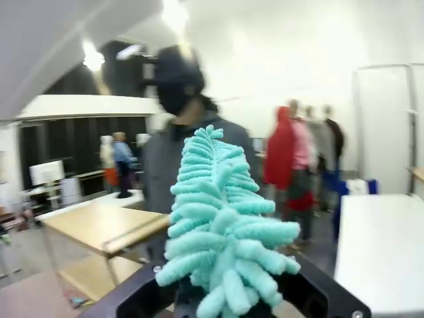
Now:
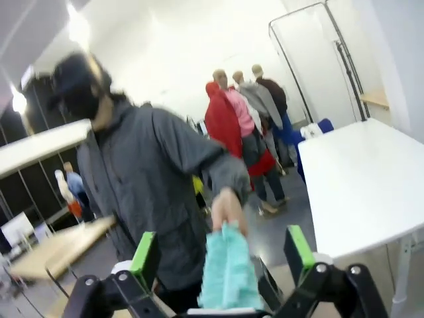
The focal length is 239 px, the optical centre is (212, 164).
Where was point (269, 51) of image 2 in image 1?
[343, 95]
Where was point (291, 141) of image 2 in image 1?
[336, 189]
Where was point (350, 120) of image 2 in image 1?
[396, 190]
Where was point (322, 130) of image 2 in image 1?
[369, 191]
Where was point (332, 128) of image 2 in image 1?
[378, 192]
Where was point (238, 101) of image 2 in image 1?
[301, 134]
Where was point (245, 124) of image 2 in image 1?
[300, 158]
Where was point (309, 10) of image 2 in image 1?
[393, 69]
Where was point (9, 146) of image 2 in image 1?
[66, 96]
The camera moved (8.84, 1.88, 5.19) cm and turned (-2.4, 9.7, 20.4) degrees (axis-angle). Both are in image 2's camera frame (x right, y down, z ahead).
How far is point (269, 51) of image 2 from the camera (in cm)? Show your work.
Same point in image 1: (343, 95)
Lens distortion: too large to triangulate
Depth by eye ≈ 461.2 cm
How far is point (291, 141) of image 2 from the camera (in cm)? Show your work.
Same point in image 1: (336, 189)
Lens distortion: too large to triangulate
Depth by eye ≈ 335.2 cm
